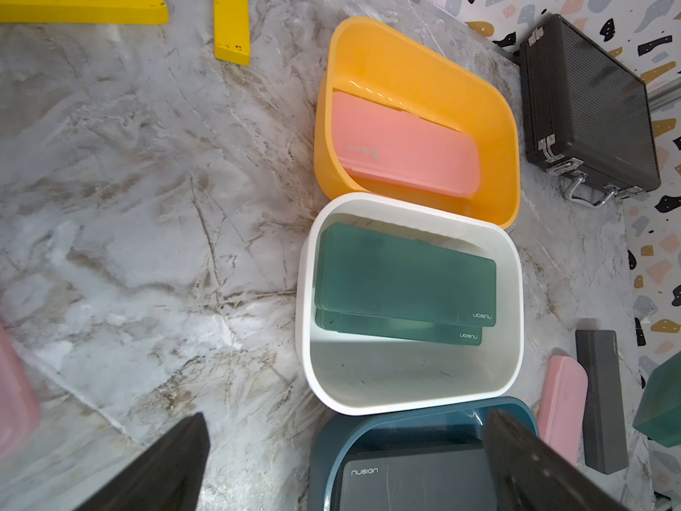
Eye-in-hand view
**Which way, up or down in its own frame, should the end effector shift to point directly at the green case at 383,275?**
Down.

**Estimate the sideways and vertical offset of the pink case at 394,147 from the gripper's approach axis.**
2.1 in to the right, 2.1 in up.

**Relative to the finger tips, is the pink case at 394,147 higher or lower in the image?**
Higher.

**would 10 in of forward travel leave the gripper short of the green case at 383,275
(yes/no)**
No.

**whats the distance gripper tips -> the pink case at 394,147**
Roughly 11.0 in.

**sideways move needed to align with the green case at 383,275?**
1.3 in to the right.

